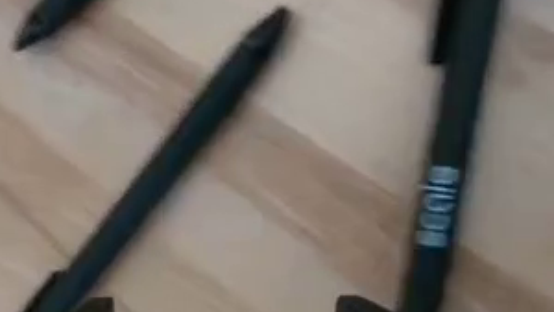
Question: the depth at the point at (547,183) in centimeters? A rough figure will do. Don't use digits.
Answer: fourteen centimetres

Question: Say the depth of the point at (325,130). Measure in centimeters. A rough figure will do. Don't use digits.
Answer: sixteen centimetres

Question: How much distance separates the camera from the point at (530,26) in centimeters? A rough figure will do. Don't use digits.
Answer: fourteen centimetres

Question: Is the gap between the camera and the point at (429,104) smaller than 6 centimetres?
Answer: no

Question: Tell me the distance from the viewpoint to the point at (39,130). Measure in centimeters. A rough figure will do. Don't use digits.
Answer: eighteen centimetres

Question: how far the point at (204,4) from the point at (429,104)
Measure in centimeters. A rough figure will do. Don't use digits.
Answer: six centimetres

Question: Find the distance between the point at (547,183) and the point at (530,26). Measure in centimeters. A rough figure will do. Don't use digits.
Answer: three centimetres

